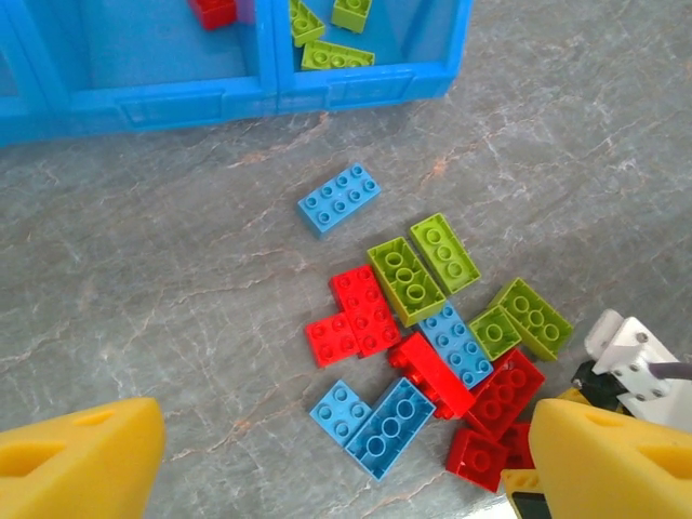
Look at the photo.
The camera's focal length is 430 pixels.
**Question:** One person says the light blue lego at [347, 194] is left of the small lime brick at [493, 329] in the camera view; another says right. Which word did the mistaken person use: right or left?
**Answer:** right

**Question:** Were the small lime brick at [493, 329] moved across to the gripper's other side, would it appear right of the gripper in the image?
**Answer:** no

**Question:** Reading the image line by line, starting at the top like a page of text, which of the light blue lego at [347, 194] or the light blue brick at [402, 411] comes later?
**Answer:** the light blue brick

